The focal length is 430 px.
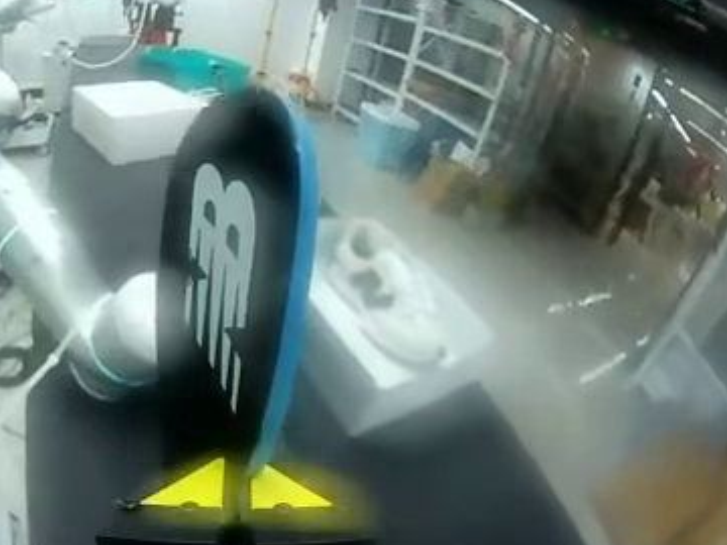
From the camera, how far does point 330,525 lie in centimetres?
7.6

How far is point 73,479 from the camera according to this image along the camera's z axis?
0.348 metres

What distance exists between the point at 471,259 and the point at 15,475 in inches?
114.70

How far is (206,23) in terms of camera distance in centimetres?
368.7

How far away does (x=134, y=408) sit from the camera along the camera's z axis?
0.455m

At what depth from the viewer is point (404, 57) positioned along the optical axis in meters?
4.027

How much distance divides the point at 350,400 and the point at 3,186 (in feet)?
1.707

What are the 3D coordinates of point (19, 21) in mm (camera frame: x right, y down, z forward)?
(-1019, -873, 864)

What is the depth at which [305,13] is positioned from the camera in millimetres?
4215

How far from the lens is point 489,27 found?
3.802m

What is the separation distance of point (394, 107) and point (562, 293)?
7.735ft

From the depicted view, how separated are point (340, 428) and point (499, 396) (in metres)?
1.643

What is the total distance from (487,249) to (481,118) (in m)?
1.187

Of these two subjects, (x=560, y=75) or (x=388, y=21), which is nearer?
(x=560, y=75)

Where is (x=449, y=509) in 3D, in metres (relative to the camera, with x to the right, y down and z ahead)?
(0.134, 0.307, 0.504)

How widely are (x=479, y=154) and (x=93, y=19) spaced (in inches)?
141.16

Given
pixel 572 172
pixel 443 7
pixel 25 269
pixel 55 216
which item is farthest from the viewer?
pixel 572 172

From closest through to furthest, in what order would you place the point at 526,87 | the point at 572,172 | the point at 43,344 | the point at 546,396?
the point at 43,344
the point at 546,396
the point at 526,87
the point at 572,172

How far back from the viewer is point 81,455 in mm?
375

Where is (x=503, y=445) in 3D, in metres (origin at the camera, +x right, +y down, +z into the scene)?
(0.244, 0.268, 0.632)

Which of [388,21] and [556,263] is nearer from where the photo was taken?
[556,263]

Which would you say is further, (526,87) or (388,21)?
(388,21)

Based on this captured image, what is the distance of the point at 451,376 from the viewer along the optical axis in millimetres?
618
